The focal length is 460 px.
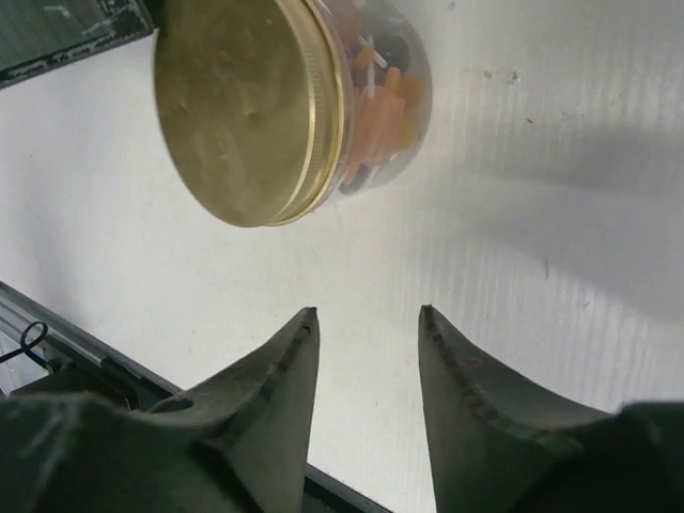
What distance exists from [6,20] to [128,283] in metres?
0.274

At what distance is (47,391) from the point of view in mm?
481

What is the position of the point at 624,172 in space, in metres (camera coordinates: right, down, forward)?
(0.095, -0.028, 0.148)

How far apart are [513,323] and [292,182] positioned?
0.109m

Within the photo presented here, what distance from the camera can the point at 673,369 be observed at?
0.155m

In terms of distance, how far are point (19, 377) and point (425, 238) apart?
0.653m

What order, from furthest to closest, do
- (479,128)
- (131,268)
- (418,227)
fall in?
(131,268) > (418,227) > (479,128)

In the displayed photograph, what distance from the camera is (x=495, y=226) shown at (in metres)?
0.182

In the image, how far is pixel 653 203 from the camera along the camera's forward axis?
5.72 inches

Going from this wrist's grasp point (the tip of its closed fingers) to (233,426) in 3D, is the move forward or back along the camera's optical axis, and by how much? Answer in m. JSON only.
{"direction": "back", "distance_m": 0.090}

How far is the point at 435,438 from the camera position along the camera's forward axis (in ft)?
0.354

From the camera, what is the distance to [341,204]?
231 millimetres

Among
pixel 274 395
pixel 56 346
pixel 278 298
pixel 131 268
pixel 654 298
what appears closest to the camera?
pixel 274 395

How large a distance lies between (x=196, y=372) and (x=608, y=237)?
0.315 meters

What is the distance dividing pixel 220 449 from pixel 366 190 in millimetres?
175

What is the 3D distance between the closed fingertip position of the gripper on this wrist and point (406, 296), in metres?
0.075

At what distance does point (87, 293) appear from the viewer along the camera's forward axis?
458 millimetres

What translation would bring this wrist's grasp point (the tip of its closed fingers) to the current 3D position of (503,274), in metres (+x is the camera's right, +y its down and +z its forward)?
(0.058, -0.012, 0.037)

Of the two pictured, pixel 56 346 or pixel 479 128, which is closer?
pixel 479 128

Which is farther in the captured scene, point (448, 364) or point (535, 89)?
point (535, 89)

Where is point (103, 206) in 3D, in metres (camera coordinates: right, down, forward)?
(-0.193, -0.040, 0.386)

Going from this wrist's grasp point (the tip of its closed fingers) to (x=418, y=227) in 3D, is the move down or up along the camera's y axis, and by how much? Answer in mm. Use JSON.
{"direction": "up", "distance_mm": 32}

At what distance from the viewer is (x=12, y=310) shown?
2.079 ft

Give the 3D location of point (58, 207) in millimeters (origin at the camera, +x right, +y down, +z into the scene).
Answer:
(-261, -45, 441)

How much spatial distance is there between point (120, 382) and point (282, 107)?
40.2cm

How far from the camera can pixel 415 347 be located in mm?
227

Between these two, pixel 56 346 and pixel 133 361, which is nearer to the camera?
pixel 133 361
